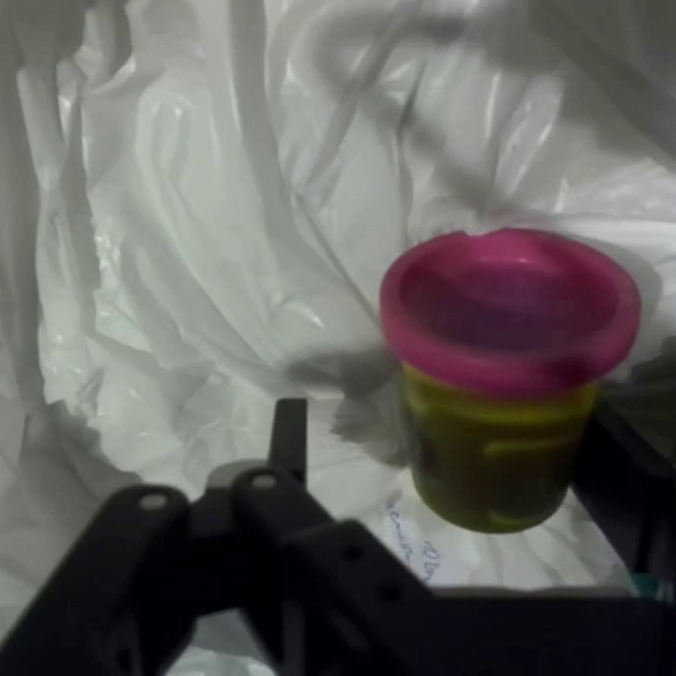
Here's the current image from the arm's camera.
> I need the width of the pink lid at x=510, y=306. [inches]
~1.9 in
